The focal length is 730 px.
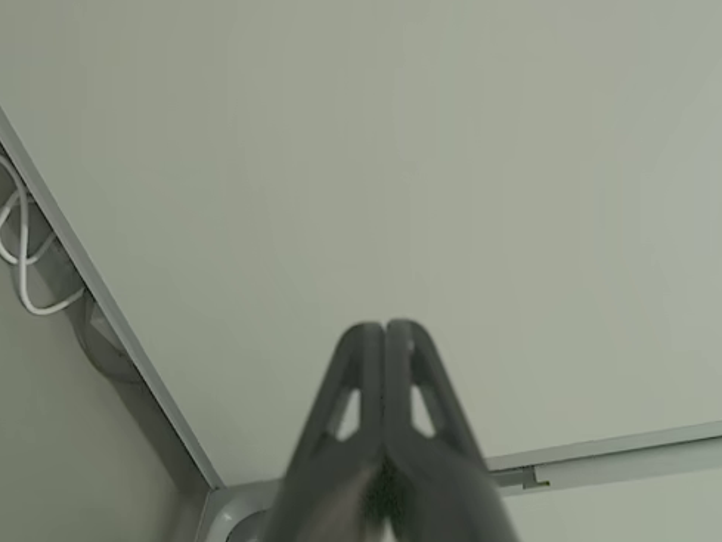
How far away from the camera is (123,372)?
94.0 cm

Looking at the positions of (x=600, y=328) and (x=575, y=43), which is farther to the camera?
(x=600, y=328)

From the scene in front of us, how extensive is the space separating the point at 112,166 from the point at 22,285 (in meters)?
0.183

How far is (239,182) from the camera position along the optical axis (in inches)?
29.18

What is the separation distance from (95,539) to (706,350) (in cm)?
73.1

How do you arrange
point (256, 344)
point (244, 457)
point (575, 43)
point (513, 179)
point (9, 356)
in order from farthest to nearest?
point (244, 457), point (256, 344), point (9, 356), point (513, 179), point (575, 43)

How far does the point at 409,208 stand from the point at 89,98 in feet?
1.079

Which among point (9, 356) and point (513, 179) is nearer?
point (513, 179)

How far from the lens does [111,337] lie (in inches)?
36.58

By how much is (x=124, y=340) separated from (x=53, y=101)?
28.5cm

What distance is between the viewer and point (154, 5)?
65.9 cm

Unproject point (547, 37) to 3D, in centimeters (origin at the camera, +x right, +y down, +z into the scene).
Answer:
(16.7, -20.8, 63.6)

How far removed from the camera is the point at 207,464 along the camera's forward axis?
96.7cm

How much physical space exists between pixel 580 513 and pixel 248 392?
470 mm

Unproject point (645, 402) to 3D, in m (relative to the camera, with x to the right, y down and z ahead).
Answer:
(0.343, 0.158, 0.836)

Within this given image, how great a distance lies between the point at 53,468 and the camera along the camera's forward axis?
31.16 inches

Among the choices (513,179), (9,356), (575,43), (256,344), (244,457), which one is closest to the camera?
(575,43)

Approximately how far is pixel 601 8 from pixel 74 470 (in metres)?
0.730

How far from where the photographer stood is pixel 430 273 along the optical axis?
77.5cm

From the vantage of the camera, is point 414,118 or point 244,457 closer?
point 414,118

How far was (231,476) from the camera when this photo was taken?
97.7 centimetres

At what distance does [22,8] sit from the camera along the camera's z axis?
672 mm

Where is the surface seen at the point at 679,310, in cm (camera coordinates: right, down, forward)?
(35.1, 4.4, 76.5)
